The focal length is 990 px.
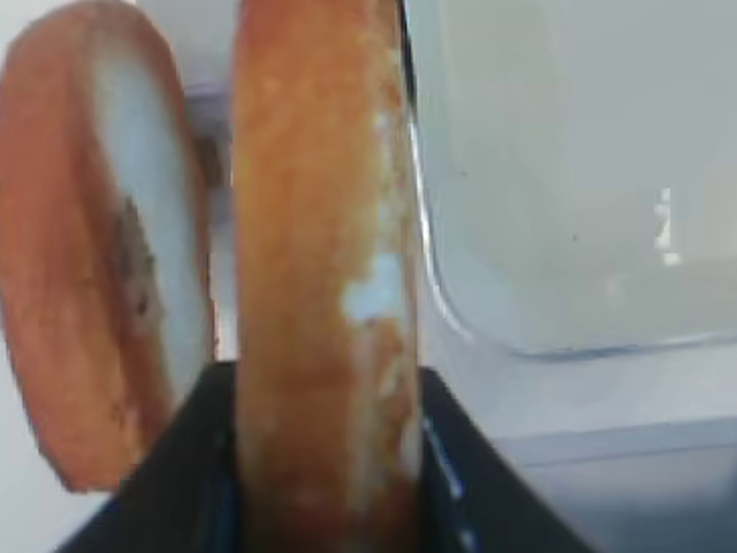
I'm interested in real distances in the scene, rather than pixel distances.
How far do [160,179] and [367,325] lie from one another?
4.73 inches

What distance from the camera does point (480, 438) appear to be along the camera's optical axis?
0.099 metres

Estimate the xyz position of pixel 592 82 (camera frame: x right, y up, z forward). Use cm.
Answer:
(5.4, 4.7, 23.8)

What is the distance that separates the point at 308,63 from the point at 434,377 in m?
0.043

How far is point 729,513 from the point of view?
40.4cm

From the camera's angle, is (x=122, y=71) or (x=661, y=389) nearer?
(x=122, y=71)

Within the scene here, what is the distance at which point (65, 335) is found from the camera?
0.156 meters

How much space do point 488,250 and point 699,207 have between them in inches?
2.06

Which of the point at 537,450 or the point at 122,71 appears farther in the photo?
the point at 537,450

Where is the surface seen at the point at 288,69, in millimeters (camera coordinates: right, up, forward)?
(-7, 19, 88)

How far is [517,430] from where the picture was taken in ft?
0.912

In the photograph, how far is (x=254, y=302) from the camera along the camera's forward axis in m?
0.086

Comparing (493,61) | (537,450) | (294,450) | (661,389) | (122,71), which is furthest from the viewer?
(537,450)

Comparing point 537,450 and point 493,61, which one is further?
point 537,450

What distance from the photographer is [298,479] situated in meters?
0.086

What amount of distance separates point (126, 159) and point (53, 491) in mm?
144

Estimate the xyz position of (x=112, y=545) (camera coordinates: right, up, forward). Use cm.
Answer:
(-2.0, -2.1, 8.0)

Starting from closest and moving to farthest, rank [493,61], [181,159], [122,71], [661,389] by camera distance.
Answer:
[122,71], [181,159], [493,61], [661,389]

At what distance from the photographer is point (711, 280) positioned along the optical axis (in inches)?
9.85

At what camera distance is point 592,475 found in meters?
0.393

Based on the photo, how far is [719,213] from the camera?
25.1cm

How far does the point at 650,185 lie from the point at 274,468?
7.24 inches
